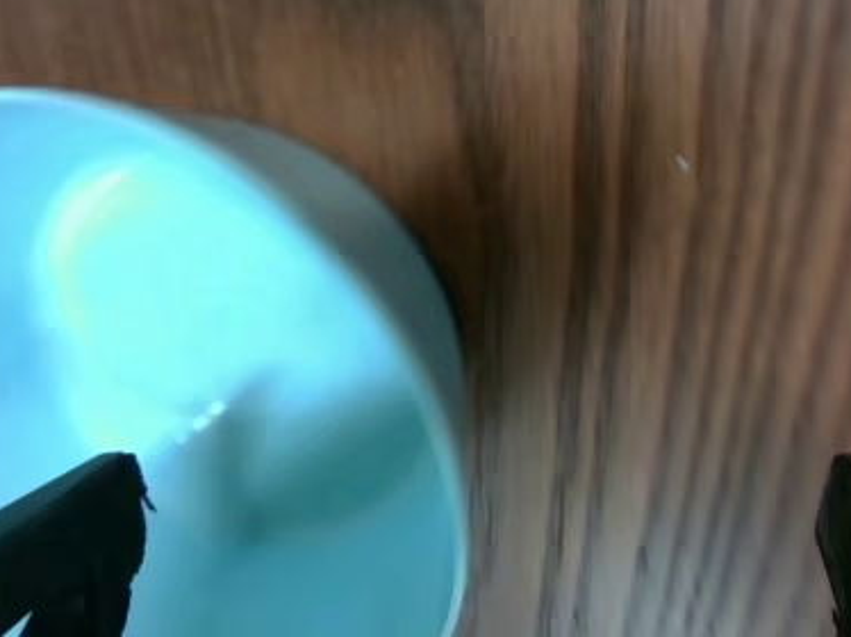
is the cup left of the jaws
Return JSON.
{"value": true}

How much further along its pointing direction must the tool tip go to reach the level of the cup (centimetres)? Return JSON.
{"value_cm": 6.3}

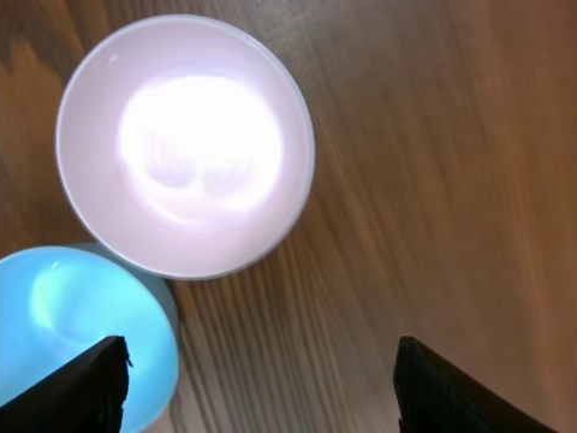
is the pale pink bowl at (186, 132) left of the jaws
Return JSON.
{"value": true}

How much further along its pointing direction must the tool tip go to reach the level of the blue bowl at (53, 300) (centimetres)? Return JSON.
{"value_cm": 13.1}

